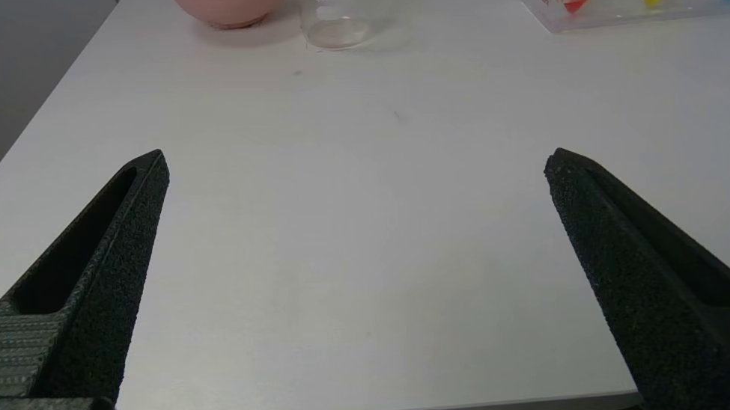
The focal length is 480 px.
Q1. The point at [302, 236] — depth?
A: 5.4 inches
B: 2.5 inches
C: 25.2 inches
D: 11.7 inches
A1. D

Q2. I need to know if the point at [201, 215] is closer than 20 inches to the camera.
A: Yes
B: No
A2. A

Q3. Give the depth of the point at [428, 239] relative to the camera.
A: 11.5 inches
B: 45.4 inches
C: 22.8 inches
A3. A

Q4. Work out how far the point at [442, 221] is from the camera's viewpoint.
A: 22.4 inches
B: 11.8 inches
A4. B

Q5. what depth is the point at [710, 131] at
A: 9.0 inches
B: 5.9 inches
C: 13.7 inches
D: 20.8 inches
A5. C

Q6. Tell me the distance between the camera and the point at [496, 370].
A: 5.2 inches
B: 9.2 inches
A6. B

